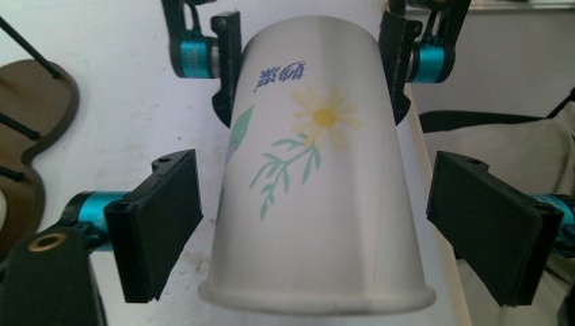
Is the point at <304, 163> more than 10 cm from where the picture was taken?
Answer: Nope
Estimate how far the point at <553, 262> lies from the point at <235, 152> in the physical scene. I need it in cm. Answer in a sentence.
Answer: The actual distance between the point at <235, 152> and the point at <553, 262> is close to 43.7 cm.
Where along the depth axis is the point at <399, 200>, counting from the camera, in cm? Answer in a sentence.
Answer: From the look of it, the point at <399, 200> is 7.6 cm from the camera.
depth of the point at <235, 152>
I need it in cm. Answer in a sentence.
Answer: In camera coordinates, the point at <235, 152> has a depth of 8.5 cm.
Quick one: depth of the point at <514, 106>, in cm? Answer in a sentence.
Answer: From the lens, the point at <514, 106> is about 97.7 cm away.
